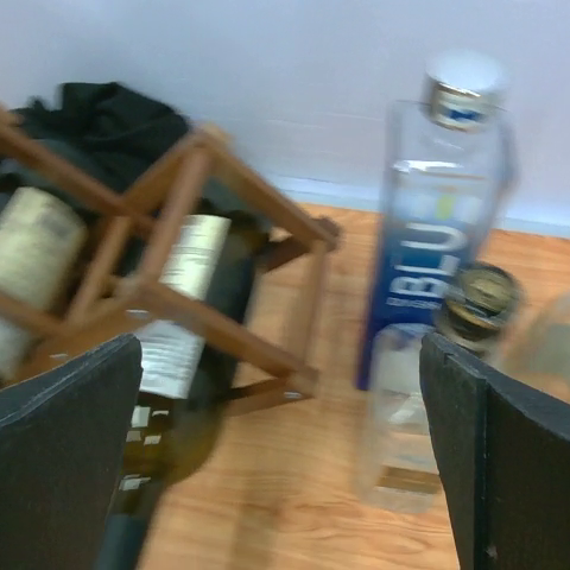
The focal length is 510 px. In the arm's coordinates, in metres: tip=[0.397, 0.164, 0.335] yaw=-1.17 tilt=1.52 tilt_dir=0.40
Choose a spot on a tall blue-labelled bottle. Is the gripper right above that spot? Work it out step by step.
Tall blue-labelled bottle: at (436, 226)
Going straight down, the gripper lands at: (298, 550)
Offset right in the image ≈ 0.078 m
Offset up in the image ≈ 0.114 m
Image right, in the arm's axes = (cos(yaw), sin(yaw)) = (cos(-1.17), sin(-1.17)) = (0.390, -0.921)
Image up, in the arm's axes = (-sin(yaw), cos(yaw)) = (0.921, 0.390)
Move = offset right * image right + offset up * image up = 0.078 * (0.390, -0.921) + 0.114 * (0.921, 0.390) = (0.135, -0.027) m
Goal = tip + move = (0.397, 0.164) + (0.135, -0.027) = (0.532, 0.137) m
Length of the move = sqrt(0.135^2 + (-0.027)^2) = 0.138 m
Lined up (within 0.02 m)? 0.138 >= 0.02, so no
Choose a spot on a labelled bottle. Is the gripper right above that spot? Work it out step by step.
Labelled bottle: at (173, 359)
Going straight down, the gripper lands at: (298, 550)
Offset right in the image ≈ -0.065 m
Offset up in the image ≈ 0.062 m
Image right, in the arm's axes = (cos(yaw), sin(yaw)) = (cos(-1.17), sin(-1.17)) = (0.390, -0.921)
Image up, in the arm's axes = (-sin(yaw), cos(yaw)) = (0.921, 0.390)
Move = offset right * image right + offset up * image up = -0.065 * (0.390, -0.921) + 0.062 * (0.921, 0.390) = (0.032, 0.084) m
Goal = tip + move = (0.397, 0.164) + (0.032, 0.084) = (0.429, 0.248) m
Length of the move = sqrt(0.032^2 + 0.084^2) = 0.090 m
Lined up (within 0.02 m)? 0.090 >= 0.02, so no
